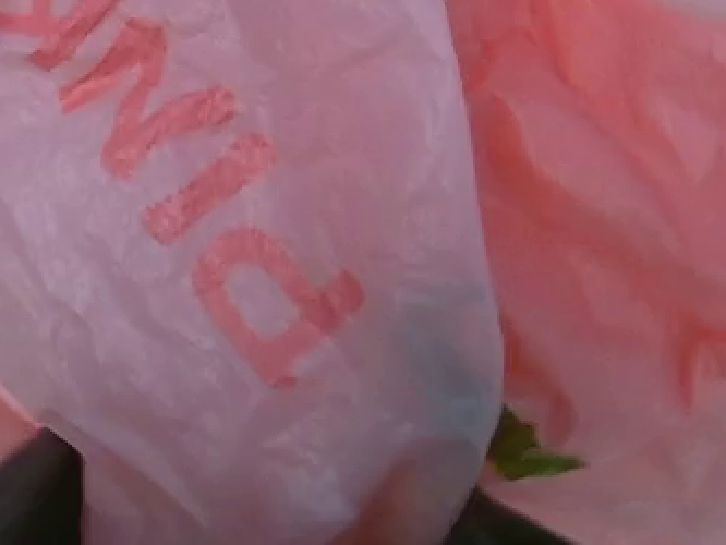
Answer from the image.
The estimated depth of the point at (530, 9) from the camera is 15.6 cm.
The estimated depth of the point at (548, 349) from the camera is 16.4 cm.
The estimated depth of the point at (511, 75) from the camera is 15.7 cm.
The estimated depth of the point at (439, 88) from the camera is 12.0 cm.
